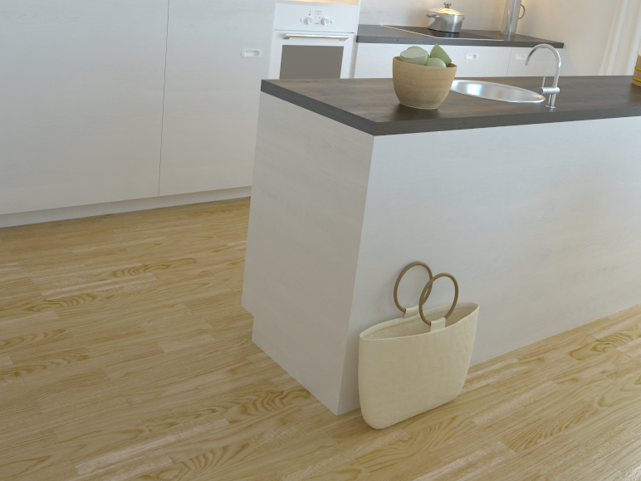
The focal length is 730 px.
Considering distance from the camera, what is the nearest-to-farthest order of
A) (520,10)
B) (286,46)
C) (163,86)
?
(163,86)
(286,46)
(520,10)

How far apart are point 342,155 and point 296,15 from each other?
197 centimetres

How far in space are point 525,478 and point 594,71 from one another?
3.80 meters

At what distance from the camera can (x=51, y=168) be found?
3378 millimetres

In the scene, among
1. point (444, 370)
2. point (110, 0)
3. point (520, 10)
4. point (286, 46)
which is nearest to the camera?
point (444, 370)

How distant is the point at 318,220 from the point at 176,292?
37.8 inches

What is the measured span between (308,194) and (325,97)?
31 cm

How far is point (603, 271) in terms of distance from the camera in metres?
3.11

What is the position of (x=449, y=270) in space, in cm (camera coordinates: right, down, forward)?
(43, 10, 247)

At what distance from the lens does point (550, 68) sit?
17.5ft

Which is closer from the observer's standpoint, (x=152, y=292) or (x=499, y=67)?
(x=152, y=292)

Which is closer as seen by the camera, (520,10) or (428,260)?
(428,260)

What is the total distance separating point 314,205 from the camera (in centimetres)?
232

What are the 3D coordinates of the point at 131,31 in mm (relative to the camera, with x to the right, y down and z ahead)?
(-879, -970, 3351)

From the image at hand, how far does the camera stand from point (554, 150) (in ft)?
8.50

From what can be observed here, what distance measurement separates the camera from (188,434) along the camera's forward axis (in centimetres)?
222

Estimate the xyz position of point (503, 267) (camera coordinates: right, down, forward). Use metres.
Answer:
(0.66, 0.10, 2.65)

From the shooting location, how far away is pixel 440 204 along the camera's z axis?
2318mm

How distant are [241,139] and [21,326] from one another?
1.65 metres

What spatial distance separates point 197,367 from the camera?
254cm

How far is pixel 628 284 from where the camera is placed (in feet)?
10.8

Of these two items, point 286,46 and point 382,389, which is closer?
point 382,389

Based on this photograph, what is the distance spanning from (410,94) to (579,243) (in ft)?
3.64
